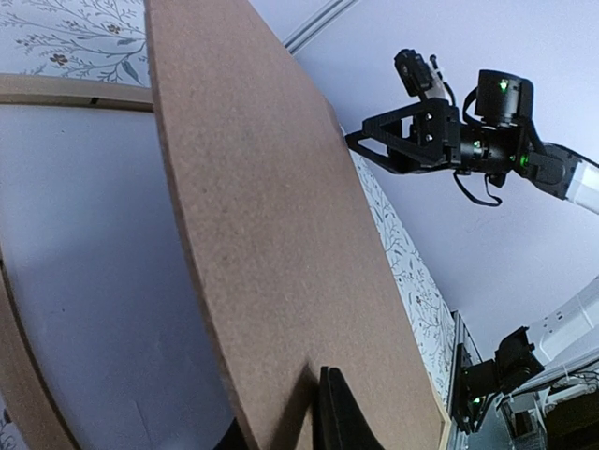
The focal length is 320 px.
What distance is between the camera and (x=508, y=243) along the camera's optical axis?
0.572m

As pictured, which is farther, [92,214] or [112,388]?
[92,214]

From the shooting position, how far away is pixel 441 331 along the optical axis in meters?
0.506

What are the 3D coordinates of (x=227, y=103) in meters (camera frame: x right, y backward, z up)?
(-0.021, -0.092, 0.036)

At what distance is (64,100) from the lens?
148 millimetres

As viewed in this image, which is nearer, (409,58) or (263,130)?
(263,130)

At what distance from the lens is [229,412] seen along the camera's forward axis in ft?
0.482

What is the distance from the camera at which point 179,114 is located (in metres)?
0.065

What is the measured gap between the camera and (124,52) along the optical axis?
0.780 feet

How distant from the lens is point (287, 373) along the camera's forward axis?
0.072 m

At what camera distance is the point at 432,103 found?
275mm

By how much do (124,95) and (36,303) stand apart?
0.147 meters

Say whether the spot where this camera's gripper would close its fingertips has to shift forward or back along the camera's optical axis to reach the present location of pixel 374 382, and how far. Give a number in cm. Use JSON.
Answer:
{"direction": "forward", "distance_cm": 4.6}

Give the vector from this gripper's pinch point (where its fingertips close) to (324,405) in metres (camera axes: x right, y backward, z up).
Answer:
(0.006, 0.026, 0.008)

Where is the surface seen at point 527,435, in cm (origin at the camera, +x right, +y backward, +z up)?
(66.2, -60.3, -61.5)

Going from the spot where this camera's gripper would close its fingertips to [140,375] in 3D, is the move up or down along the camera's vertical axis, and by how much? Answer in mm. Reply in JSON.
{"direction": "down", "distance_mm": 19}

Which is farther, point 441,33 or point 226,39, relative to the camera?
point 441,33

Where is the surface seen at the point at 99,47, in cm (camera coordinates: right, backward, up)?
(-17.3, -21.5, 15.2)

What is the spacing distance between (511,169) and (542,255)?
0.368 meters

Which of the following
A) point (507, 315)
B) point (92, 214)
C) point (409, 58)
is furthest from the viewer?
point (507, 315)

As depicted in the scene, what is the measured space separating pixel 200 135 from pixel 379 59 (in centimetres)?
66.0

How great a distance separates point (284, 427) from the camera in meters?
0.060

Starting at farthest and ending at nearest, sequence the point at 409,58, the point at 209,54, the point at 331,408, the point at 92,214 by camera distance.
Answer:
1. the point at 409,58
2. the point at 92,214
3. the point at 209,54
4. the point at 331,408

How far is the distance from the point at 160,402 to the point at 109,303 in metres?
0.052

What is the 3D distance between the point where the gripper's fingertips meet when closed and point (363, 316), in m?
0.074

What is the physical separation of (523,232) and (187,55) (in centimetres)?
69.8

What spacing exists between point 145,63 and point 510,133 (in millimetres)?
408
